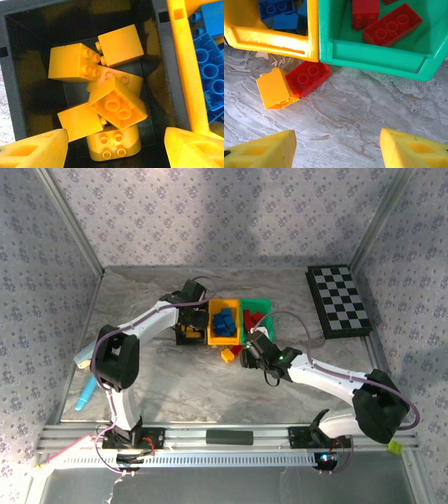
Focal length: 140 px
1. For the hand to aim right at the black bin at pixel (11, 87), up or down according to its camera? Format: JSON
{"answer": "up"}
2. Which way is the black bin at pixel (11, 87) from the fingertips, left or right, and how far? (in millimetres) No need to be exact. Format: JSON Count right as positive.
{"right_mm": -77}
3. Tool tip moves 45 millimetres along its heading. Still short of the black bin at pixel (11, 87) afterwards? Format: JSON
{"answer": false}
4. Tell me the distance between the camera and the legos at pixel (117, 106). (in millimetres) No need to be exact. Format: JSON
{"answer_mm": 123}
